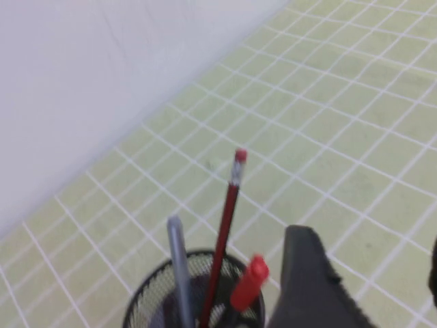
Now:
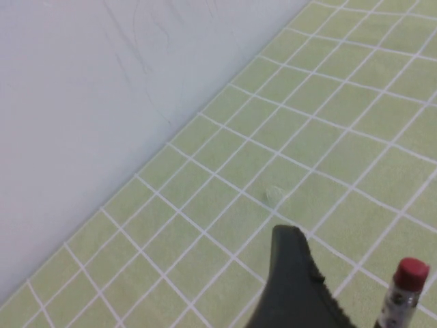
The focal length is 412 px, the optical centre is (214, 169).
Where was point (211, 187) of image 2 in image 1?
[171, 157]
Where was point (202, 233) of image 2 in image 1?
[161, 188]
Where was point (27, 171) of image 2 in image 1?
[31, 134]
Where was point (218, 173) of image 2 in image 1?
[177, 147]
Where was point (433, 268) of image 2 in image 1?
[307, 210]
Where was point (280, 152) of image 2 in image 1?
[224, 134]
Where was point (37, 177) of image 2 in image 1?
[38, 140]
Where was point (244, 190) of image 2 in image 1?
[195, 160]
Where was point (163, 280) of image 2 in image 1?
[130, 220]
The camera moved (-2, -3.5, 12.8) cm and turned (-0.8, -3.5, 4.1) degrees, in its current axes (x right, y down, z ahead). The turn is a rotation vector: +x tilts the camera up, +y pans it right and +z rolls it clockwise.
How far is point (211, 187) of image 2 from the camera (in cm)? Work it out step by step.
Same point in image 1: (171, 157)
Lens distortion: small
Without the rotation = (171, 157) rotated by (0.8, 3.5, -4.1) degrees = (195, 154)
Parallax in y = 154 − 187 = -33 px
Pixels from centre = 154 − 169 = -15 px
Depth = (focal length × move down − pixels from centre × move ahead) ÷ parallax = (412 × (-3.5) − (-15) × 12.8) ÷ (-33) = (-1442 − (-192)) ÷ (-33) = -1250 ÷ (-33) = 37.9 cm
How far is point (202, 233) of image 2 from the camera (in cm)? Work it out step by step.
Same point in image 1: (161, 188)
Lens distortion: small
Without the rotation = (161, 188) rotated by (0.8, 3.5, -4.1) degrees = (188, 185)
Parallax in y = 185 − 233 = -48 px
Pixels from centre = 185 − 169 = 16 px
Depth = (focal length × move down − pixels from centre × move ahead) ÷ parallax = (412 × (-3.5) − 16 × 12.8) ÷ (-48) = (-1442 − 204.8) ÷ (-48) = -1646.8 ÷ (-48) = 34.3 cm
